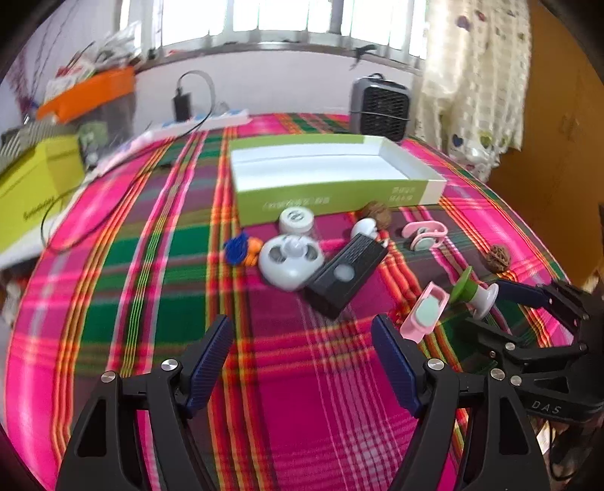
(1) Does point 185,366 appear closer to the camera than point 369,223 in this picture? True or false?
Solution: true
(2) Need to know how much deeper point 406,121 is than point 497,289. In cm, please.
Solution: 22.0 cm
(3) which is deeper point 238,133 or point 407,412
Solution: point 238,133
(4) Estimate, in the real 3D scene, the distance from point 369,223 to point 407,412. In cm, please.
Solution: 14.1 cm
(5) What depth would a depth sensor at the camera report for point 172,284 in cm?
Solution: 15.3 cm
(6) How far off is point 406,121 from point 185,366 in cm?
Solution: 46.6 cm
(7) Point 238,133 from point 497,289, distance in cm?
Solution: 46.1 cm
